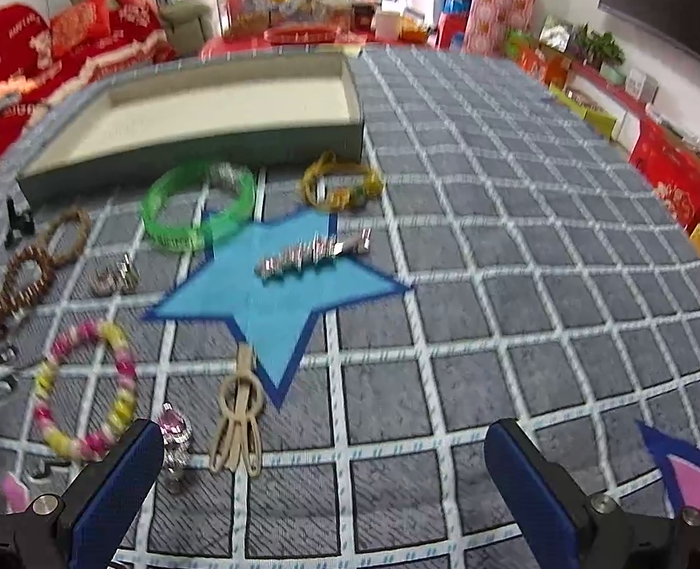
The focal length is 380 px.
Q: Determine whether the spot at (311, 386) or the spot at (204, 273) is closer to the camera. Tell me briefly.
A: Should be the spot at (311, 386).
Q: Determine whether the spot at (417, 10) or the spot at (268, 517) is closer to the camera. Tell me briefly.
A: Should be the spot at (268, 517).
Q: Determine whether the spot at (530, 467) or the spot at (315, 336) is closer to the camera. Tell me briefly.
A: Should be the spot at (530, 467).
Q: What is the true 3D distance from the spot at (597, 302) to the spot at (311, 386), in millimetres? Tell me briefly.
A: About 169 mm, straight-line.
Q: Q: distance between the spot at (530, 467) and the spot at (268, 517), in millimetres? Tell me briefly.
A: ~94 mm
Q: If you measured straight from the spot at (204, 273) to the spot at (315, 336) with a ruler, what would you get, in millimetres? Tell me briefly.
A: Roughly 72 mm.
